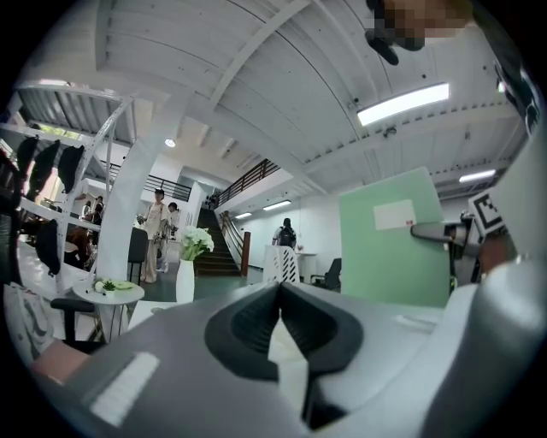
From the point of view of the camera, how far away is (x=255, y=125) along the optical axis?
1727 mm

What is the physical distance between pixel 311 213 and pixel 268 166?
1888 millimetres

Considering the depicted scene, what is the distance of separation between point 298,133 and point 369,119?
1090mm

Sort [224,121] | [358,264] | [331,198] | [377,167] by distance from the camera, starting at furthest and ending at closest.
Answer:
[331,198] > [377,167] > [224,121] > [358,264]

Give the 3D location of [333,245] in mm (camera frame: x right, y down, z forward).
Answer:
(1380, 663, 2947)

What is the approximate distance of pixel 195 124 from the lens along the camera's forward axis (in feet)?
14.060

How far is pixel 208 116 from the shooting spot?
52.12 inches

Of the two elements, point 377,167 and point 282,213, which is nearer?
point 377,167

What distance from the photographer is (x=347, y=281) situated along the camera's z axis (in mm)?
256

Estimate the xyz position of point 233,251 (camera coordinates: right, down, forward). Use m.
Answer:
(-1.448, 1.125, 4.161)

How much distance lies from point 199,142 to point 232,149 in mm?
1745

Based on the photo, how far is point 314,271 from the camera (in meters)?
2.868

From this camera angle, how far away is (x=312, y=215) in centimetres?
355.8

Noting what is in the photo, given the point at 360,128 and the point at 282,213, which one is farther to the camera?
the point at 282,213

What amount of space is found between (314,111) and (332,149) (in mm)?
832

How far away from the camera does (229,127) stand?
4.980 ft

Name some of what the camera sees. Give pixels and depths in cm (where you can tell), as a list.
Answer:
- file holder (279, 263)
- folder (393, 248): 19.8 cm

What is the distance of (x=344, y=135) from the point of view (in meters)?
1.738
